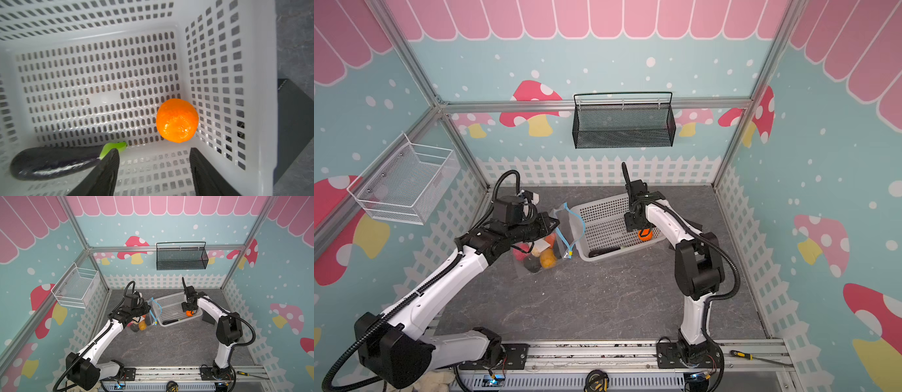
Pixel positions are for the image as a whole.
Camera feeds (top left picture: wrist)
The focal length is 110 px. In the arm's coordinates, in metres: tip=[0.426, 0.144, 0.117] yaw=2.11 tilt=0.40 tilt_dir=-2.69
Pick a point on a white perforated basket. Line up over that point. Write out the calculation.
White perforated basket: pixel (258, 68)
Going straight down, the gripper lands at: (151, 120)
Gap right in the image ≈ 0.091 m
Gap up in the image ≈ 0.070 m
Image right, in the arm's axes = (cos(yaw), sin(yaw)) = (cos(2.11), sin(2.11)) = (-0.513, 0.858)
Image up, in the arm's axes = (-sin(yaw), cos(yaw)) = (-0.858, -0.513)
Move = gap right * image right + gap up * image up = 0.091 * (-0.513, 0.858) + 0.070 * (-0.858, -0.513) = (-0.107, 0.042) m
New position = tip + move = (0.426, 0.144) + (-0.107, 0.042) = (0.319, 0.186) m
Distance to move = sqrt((-0.107)^2 + 0.042^2) = 0.115 m
Lined up to begin with (within 0.02 m)? 0.115 >= 0.02, so no
